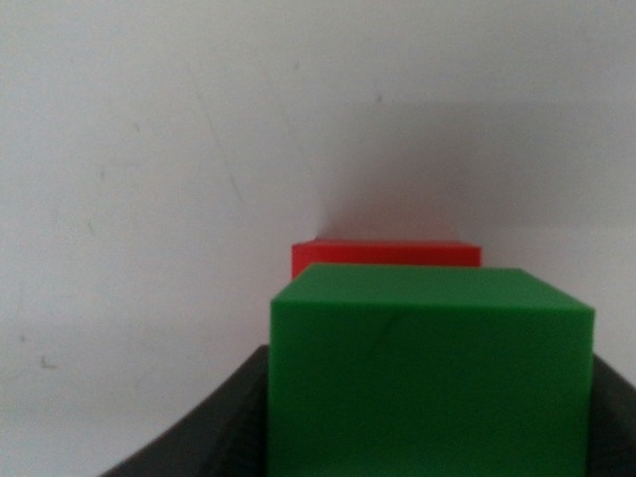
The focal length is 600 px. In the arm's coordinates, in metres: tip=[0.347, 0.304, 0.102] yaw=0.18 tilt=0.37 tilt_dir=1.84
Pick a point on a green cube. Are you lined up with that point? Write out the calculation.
Green cube: pixel (431, 357)
Spot straight below the gripper: (416, 397)
Gap right in the image ≈ 0.002 m
Gap up in the image ≈ 0.011 m
Image right, in the arm's axes = (cos(yaw), sin(yaw)) = (cos(0.18), sin(0.18)) = (0.984, 0.179)
Image up, in the arm's axes = (-sin(yaw), cos(yaw)) = (-0.179, 0.984)
Move = gap right × image right + gap up × image up = 0.002 × (0.984, 0.179) + 0.011 × (-0.179, 0.984) = (0.000, 0.011) m
New position = tip + move = (0.347, 0.304) + (0.000, 0.011) = (0.347, 0.315) m
Length of the move = √(0.000² + 0.011²) = 0.011 m
Lined up (within 0.02 m)? 0.011 < 0.02, so yes
